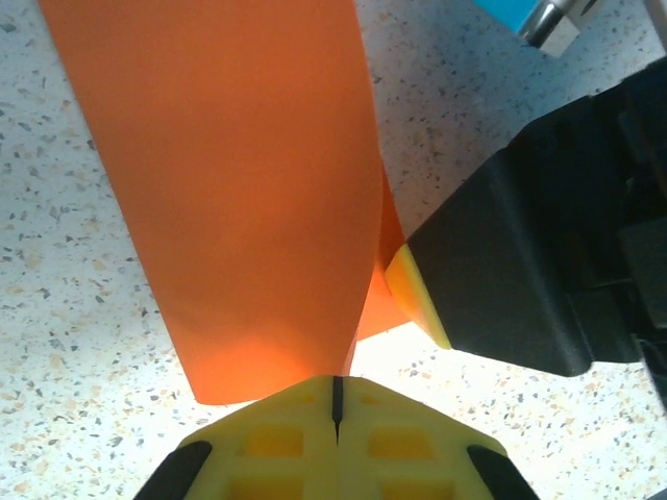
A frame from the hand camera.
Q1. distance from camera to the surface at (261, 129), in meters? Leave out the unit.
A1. 0.145

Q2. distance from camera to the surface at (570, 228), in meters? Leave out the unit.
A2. 0.098

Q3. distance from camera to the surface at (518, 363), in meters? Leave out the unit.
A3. 0.110

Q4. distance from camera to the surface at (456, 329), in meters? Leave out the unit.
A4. 0.121

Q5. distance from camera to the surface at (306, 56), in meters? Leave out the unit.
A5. 0.146

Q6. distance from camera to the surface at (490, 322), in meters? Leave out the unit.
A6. 0.112

